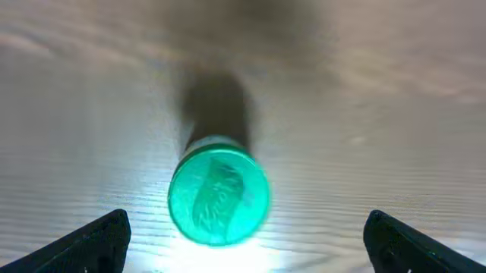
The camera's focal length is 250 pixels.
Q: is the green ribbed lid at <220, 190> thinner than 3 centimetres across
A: No.
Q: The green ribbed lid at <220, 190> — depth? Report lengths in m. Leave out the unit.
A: 0.153
